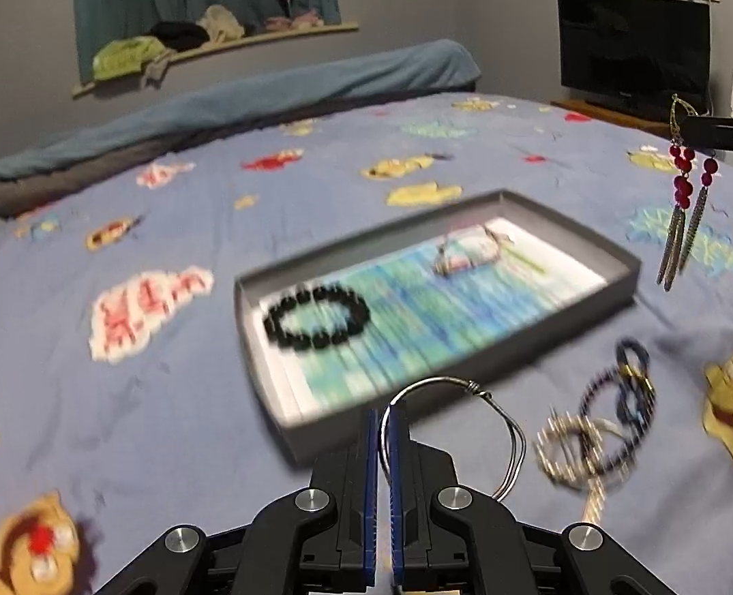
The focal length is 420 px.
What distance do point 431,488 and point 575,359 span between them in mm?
223

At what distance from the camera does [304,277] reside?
38.7 cm

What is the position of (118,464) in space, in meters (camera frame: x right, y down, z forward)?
(-0.174, 0.114, 0.239)

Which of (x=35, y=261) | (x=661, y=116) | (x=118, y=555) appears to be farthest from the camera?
(x=661, y=116)

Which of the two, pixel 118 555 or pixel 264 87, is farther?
pixel 264 87

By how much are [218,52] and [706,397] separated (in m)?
2.425

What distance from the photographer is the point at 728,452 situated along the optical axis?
0.552ft

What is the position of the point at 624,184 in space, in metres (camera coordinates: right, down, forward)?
(0.368, -0.167, 0.505)

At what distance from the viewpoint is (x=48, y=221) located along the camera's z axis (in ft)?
2.348

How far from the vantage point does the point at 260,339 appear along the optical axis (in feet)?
1.101

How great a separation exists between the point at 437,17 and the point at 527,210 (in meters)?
2.486

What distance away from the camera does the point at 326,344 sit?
0.316 meters

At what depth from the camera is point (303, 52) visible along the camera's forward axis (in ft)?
6.851

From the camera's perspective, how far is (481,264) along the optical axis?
1.240 ft

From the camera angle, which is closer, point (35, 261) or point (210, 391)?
point (210, 391)

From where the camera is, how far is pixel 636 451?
19.1 centimetres

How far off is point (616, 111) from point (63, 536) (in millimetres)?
1863

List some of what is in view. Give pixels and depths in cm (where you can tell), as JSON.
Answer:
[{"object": "grey tray", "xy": [622, 281], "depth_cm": 27.7}, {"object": "earrings", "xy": [686, 191]}, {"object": "black bead bracelet", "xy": [317, 317]}, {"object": "silver wire bangle", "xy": [494, 409]}, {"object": "thin pink bracelet", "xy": [470, 251]}]
